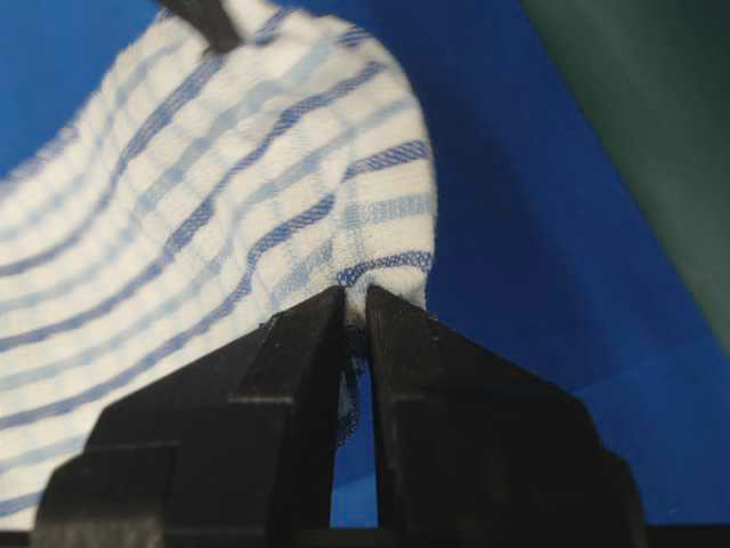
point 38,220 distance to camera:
27.2 centimeters.
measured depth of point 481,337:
29.4 centimeters.
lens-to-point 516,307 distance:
30.3 centimeters.
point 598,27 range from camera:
35.8 centimeters.
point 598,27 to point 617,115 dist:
4.6 centimeters.
